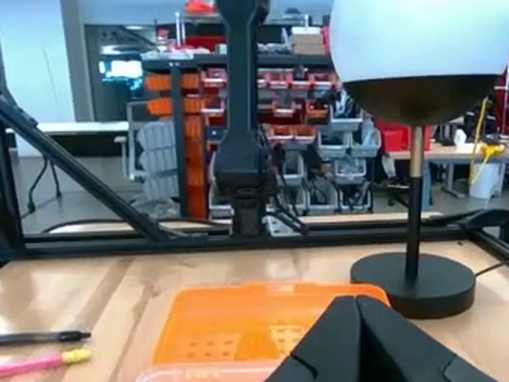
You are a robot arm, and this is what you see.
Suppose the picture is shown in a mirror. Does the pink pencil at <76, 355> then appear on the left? No.
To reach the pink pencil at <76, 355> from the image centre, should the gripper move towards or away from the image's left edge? Towards.
